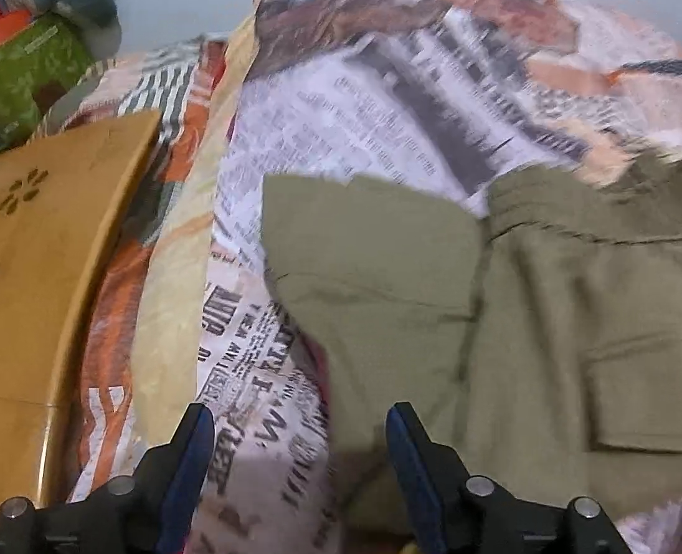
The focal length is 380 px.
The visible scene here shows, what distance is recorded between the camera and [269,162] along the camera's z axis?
26.4 centimetres

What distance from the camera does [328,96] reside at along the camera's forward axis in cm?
29.0

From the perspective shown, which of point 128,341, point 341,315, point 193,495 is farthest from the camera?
point 128,341

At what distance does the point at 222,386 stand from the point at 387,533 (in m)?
0.10

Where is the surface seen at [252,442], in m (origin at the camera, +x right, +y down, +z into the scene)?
(-0.038, 0.072, 0.154)

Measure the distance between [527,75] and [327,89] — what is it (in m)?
0.22

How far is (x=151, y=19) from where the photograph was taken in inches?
37.23

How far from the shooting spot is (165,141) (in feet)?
1.49

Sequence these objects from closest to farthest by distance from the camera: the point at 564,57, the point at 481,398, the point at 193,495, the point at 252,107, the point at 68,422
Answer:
1. the point at 193,495
2. the point at 481,398
3. the point at 68,422
4. the point at 252,107
5. the point at 564,57

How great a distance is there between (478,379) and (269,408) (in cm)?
9.5

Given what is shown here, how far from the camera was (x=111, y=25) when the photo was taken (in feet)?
3.02

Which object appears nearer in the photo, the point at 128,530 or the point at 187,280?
the point at 128,530

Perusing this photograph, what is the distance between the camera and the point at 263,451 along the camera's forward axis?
0.498 ft

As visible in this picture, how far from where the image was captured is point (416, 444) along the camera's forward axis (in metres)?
0.09

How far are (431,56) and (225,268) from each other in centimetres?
28.8

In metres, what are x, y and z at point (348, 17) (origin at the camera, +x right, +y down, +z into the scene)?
(0.015, -0.271, 0.334)

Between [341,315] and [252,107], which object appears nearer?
[341,315]

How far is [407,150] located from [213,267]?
0.537 feet

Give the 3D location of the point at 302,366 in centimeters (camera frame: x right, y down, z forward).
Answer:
(-1.9, 4.5, 19.2)

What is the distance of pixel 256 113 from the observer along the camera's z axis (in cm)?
29.6

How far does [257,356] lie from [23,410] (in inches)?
7.40

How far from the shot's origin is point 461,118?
1.038 ft
